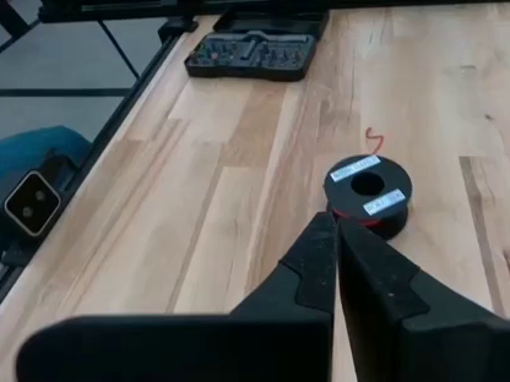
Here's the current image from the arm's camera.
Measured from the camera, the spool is 0.317 metres away.
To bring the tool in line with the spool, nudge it right.
